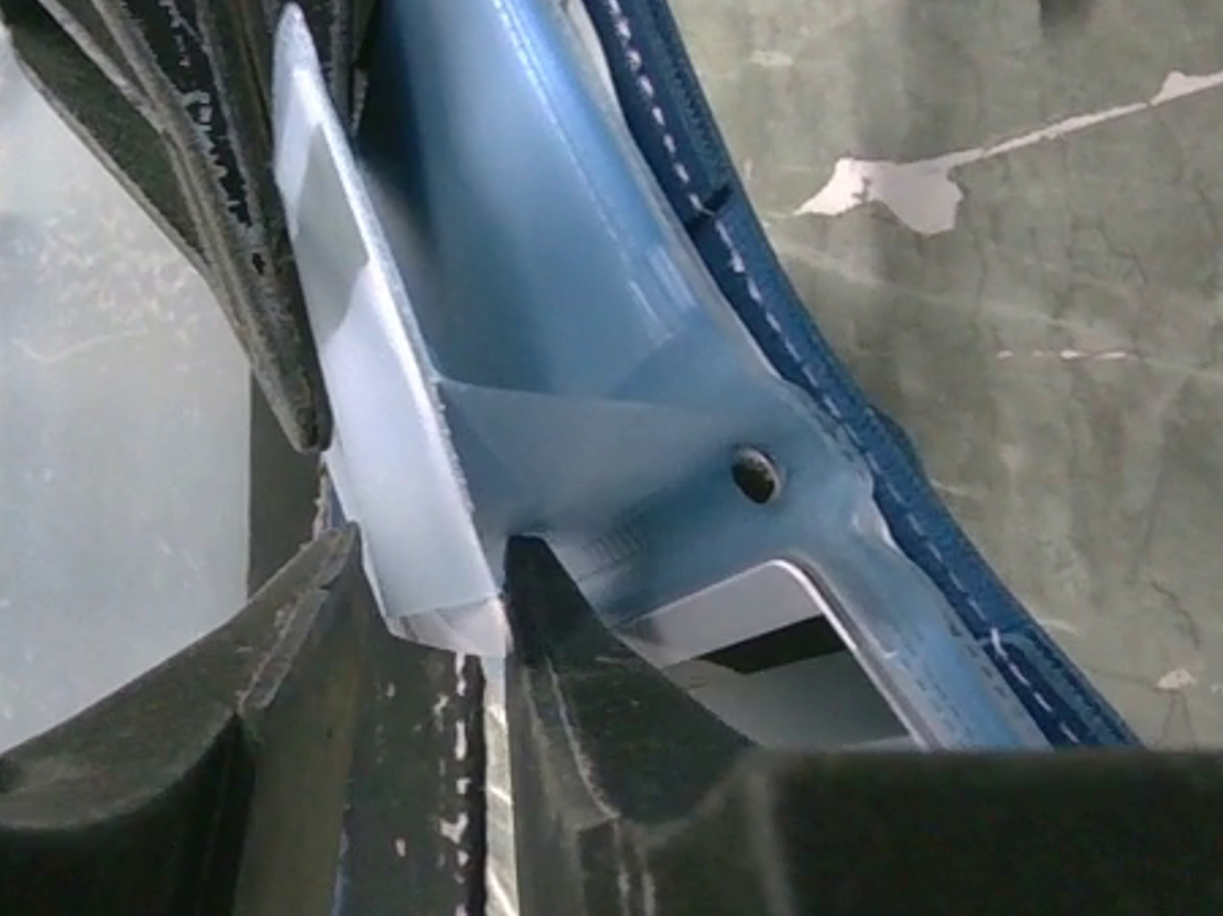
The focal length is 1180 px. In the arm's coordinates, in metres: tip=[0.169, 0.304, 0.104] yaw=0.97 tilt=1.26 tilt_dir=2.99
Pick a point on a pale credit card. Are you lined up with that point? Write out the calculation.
Pale credit card: pixel (373, 406)
Going straight down, the gripper lands at: (882, 572)
Gap right in the picture ≈ 0.018 m (measured parallel to the ground, though from here the point appears left of the landing spot)
Gap up in the picture ≈ 0.016 m
Picture right, in the arm's axes = (cos(yaw), sin(yaw)) = (cos(0.97), sin(0.97)) = (0.565, 0.825)
Picture up, in the arm's axes = (-sin(yaw), cos(yaw)) = (-0.825, 0.565)
Move = gap right × picture right + gap up × picture up = 0.018 × (0.565, 0.825) + 0.016 × (-0.825, 0.565) = (-0.003, 0.024) m
Target = tip + move = (0.169, 0.304) + (-0.003, 0.024) = (0.166, 0.328) m
Length of the move = √((-0.003)² + 0.024²) = 0.024 m
Lined up (within 0.02 m)? 0.024 ≥ 0.02, so no
